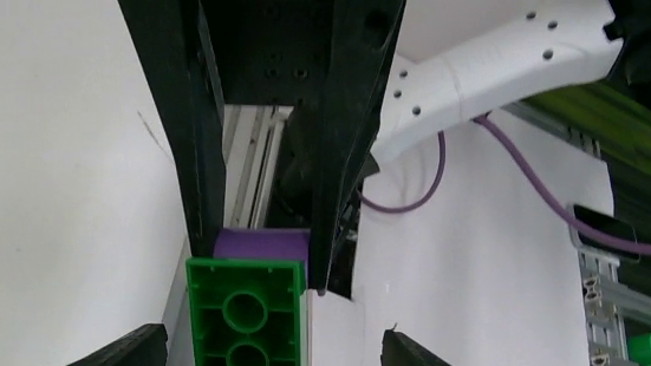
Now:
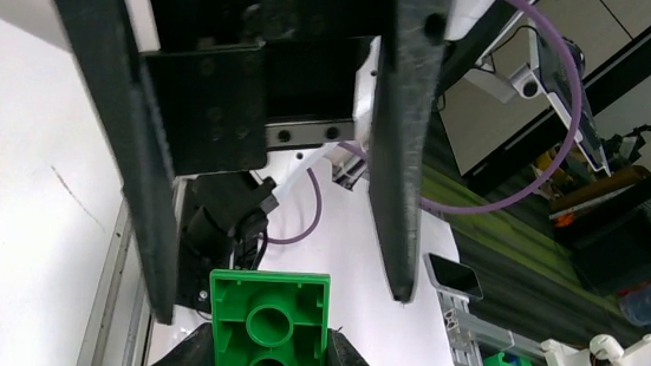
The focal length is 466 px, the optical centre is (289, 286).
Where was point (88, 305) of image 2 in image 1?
[170, 270]
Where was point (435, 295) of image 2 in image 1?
[575, 258]
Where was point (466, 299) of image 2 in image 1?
[615, 262]
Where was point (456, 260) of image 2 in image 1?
[610, 212]
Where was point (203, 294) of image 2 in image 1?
hidden
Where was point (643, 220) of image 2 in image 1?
out of view
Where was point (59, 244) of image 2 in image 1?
[143, 203]
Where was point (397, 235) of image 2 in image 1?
moved
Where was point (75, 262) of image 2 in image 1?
[158, 223]
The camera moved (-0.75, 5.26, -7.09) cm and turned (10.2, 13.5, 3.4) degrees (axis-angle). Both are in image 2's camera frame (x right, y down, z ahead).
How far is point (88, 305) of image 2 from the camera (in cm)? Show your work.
In image 1: (170, 270)
Lens distortion: small
Corrected for the turn = (170, 270) rotated by (-10.2, -13.5, -3.4) degrees = (42, 368)
Parallax in y = 368 - 305 = 63 px
Pixels from centre = 368 - 286 = 82 px
Depth = (focal length · move down - pixels from centre · move ahead) / parallax = (466 · 5.26 - 82 · (-7.09)) / 63 = (2451.16 - (-581.38)) / 63 = 3032.54 / 63 = 48.1 cm
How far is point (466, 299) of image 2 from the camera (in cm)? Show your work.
In image 1: (615, 262)
Lens distortion: small
Corrected for the turn = (615, 262) rotated by (-10.2, -13.5, -3.4) degrees = (474, 329)
Parallax in y = 329 - 299 = 30 px
Pixels from centre = 329 - 286 = 43 px
Depth = (focal length · move down - pixels from centre · move ahead) / parallax = (466 · 5.26 - 43 · (-7.09)) / 30 = (2451.16 - (-304.87)) / 30 = 2756.03 / 30 = 91.9 cm
